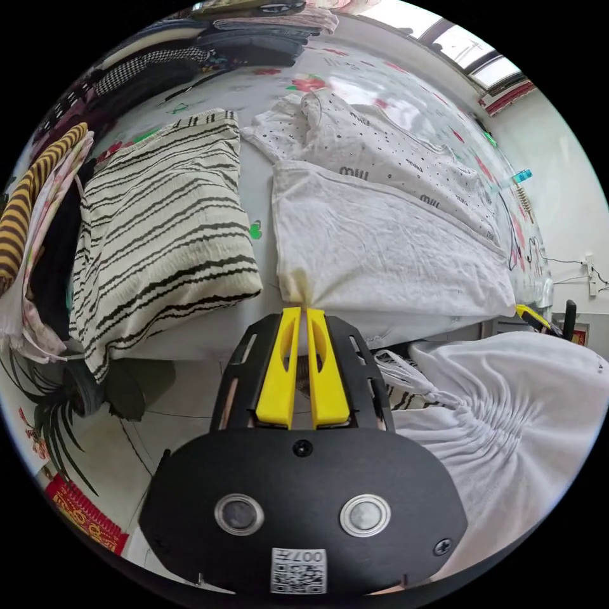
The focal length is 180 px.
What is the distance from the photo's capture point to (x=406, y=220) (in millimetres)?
228

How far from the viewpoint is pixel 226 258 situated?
0.119 metres

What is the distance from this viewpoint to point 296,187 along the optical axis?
0.618ft

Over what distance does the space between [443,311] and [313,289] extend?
0.728 ft

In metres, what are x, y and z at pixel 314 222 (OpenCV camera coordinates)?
(0.010, -0.100, 0.191)

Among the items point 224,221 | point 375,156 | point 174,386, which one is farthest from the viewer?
point 174,386

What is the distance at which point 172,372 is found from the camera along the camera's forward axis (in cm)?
85.1

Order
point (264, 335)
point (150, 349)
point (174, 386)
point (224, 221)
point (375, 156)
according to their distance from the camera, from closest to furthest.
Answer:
point (264, 335) < point (224, 221) < point (150, 349) < point (375, 156) < point (174, 386)

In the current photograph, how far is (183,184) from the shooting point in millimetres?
115

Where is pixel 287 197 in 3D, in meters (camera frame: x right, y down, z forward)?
(-0.023, -0.134, 0.187)

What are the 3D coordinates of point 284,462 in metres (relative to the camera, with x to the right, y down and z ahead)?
(-0.007, 0.045, 0.042)

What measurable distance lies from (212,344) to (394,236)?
274 mm

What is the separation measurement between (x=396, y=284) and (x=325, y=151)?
21.6 cm

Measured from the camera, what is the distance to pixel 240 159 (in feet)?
0.616

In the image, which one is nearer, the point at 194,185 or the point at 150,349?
the point at 194,185

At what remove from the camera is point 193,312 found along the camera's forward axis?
0.137m

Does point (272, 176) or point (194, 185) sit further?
point (272, 176)

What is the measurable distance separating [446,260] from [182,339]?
41.1cm

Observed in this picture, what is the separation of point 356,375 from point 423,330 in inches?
9.59

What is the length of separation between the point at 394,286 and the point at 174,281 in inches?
9.34

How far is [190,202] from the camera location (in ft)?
0.376

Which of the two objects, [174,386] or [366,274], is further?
[174,386]

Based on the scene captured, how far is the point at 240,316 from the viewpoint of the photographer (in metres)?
0.189
